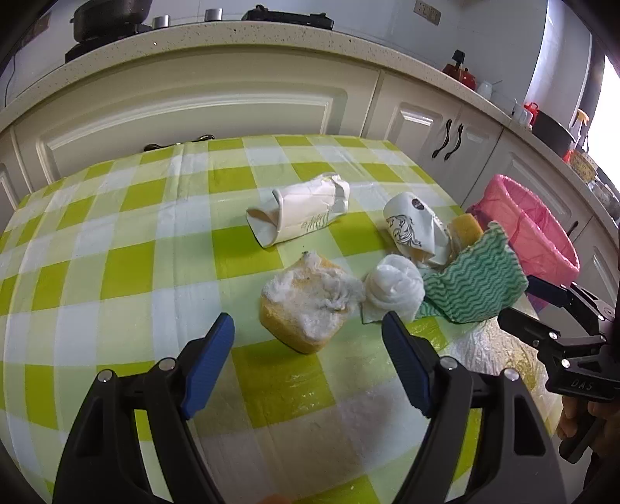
[request] Which is the more faraway one, the printed cup located at [409, 229] or the white tissue wad?
[reply] The printed cup is deeper.
[request] If I drew a straight line from the printed cup located at [409, 229] to the white tissue wad located at [395, 289], how long would it be? Roughly is fine.
[reply] approx 7 cm
[request] How far off is the fluff-covered yellow sponge from whoever took this picture? Roughly is fine.
[reply] The fluff-covered yellow sponge sits about 15 cm away.
[request] So how far away from us is the green-checked table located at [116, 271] in this picture? Roughly is fine.
[reply] It's about 16 cm away.
[request] More than 9.4 cm wide: is that true of the fluff-covered yellow sponge?
[reply] Nope.
[request] Tell me the distance from the viewpoint to the crushed paper cup located at [300, 215]. Roughly is fine.
[reply] I'd say 20 cm.
